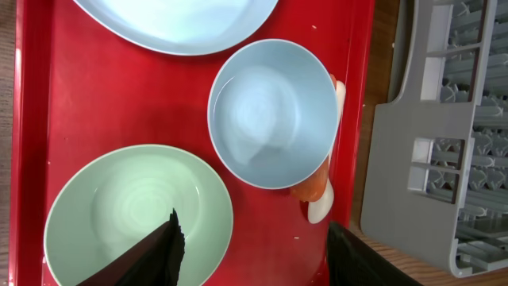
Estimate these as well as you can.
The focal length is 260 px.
Would you say my fingertips are to the left of the pale green bowl @ column 119, row 207?
[1] Yes
[2] No
[2] No
Select right or left: where is the red tray @ column 48, row 94 relative to the gripper jaws in the photo?
[1] right
[2] left
[2] left
with the red tray @ column 48, row 94 as reference, is the pale green bowl @ column 119, row 207 up or down in the image
[1] down
[2] up
[1] down
Would the fingertips undershoot the level of the pale green bowl @ column 119, row 207 were the gripper moved 120 mm forward along its axis?
[1] No
[2] Yes
[1] No
After the gripper moves 190 mm in its pointing direction, are the fingertips beyond the point level with the red tray @ column 48, row 94?
[1] Yes
[2] No
[1] Yes
